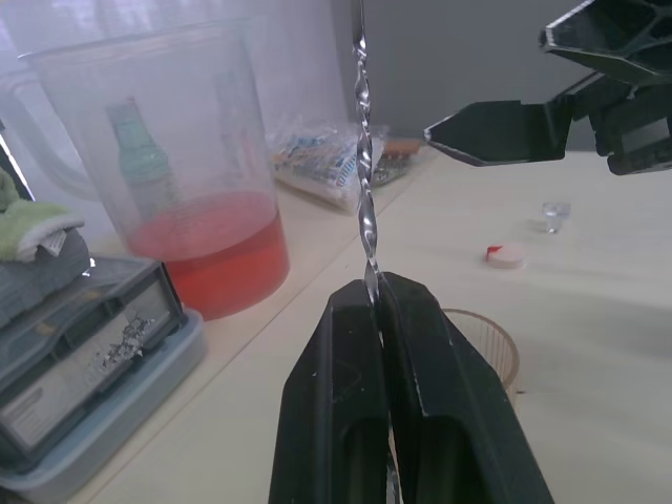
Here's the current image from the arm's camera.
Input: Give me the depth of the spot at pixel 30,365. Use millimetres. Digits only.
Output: 259
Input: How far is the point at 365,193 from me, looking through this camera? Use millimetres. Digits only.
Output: 105
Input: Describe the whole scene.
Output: A dark gripper holds a thin, shiny metal rod upright over a pale tabletop, with the rim of a cup visible behind its fingers. To the left are a large clear jug with some red liquid in it and a grey and black case with a green and white cloth nearby. Plastic packaging sits near the wall at the back, and a couple of small objects lie on the table to the right.
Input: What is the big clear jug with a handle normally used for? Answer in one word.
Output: Pouring
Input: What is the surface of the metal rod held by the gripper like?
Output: It is shiny and twisted in a spiral along its length.
